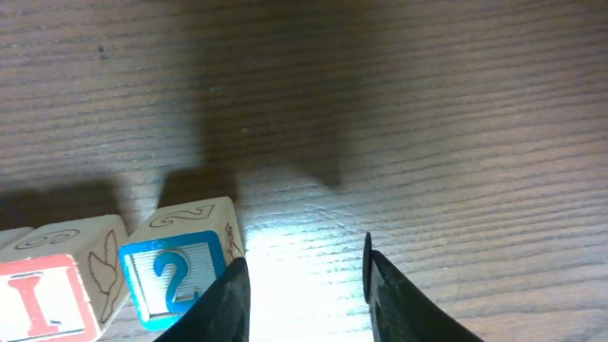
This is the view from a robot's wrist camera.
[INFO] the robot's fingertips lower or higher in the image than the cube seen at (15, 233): lower
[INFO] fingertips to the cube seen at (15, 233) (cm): 10.2
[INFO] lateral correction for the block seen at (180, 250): left
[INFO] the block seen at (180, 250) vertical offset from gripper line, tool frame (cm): up 1.3
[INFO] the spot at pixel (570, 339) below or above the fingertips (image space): below
